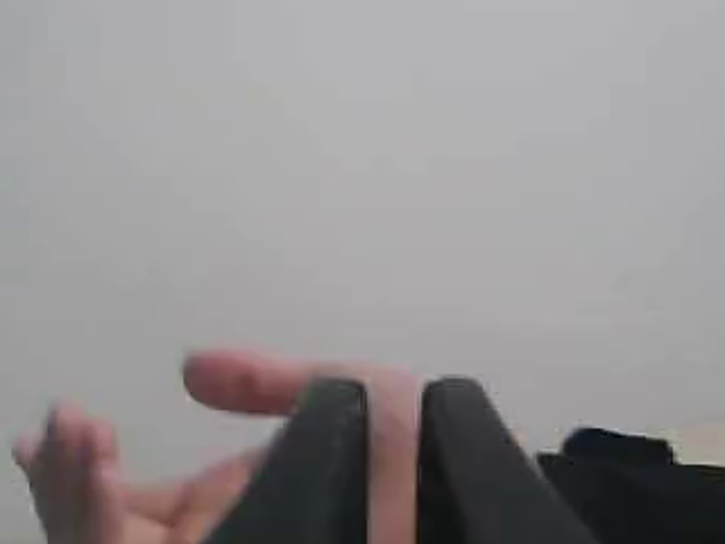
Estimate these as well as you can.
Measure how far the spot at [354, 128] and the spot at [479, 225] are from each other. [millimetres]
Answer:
98 mm
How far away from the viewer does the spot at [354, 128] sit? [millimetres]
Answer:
671 mm
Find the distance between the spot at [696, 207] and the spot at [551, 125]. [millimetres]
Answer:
103 mm
